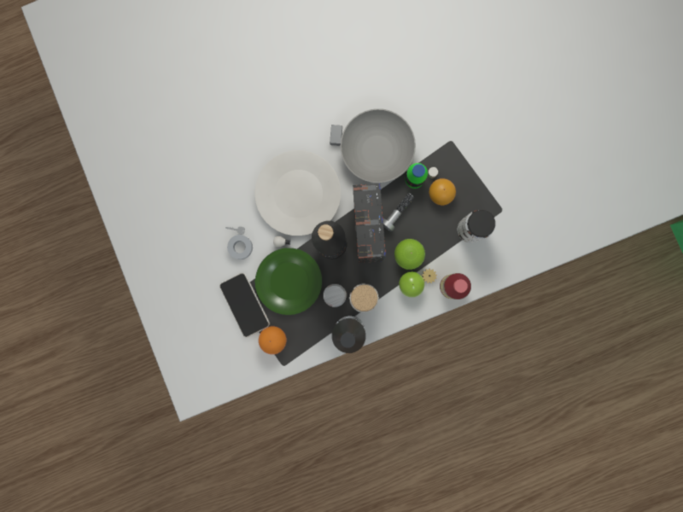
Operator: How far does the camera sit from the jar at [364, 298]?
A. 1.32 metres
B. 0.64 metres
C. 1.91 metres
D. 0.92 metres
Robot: A
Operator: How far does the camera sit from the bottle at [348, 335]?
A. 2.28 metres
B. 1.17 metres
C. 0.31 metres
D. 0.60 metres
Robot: B
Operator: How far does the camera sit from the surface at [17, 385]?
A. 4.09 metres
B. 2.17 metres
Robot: B
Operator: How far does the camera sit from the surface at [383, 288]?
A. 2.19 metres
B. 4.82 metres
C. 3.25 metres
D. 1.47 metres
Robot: D
